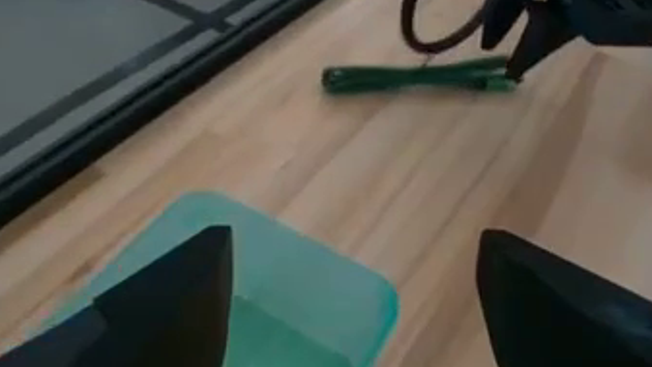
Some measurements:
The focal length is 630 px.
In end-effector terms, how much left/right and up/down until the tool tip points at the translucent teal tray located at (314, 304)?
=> left by 8 mm and down by 133 mm
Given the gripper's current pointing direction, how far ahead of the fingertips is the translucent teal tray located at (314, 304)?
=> 190 mm
